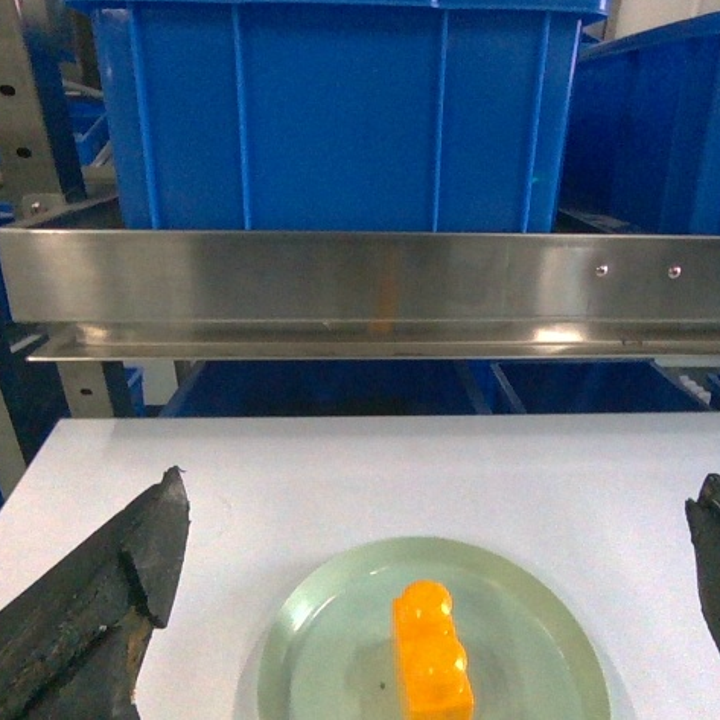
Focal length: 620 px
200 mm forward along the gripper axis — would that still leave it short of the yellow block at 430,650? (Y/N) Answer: N
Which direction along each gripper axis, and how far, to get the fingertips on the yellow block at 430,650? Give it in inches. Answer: Right: 0.6 in, down: 7.9 in and forward: 4.4 in
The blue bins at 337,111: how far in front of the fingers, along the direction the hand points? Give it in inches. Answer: ~14.4 in
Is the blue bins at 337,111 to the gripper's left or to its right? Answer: Left
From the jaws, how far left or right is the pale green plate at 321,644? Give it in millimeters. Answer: Left: 41 mm
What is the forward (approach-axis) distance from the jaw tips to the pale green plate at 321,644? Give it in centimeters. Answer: ~14.6 cm
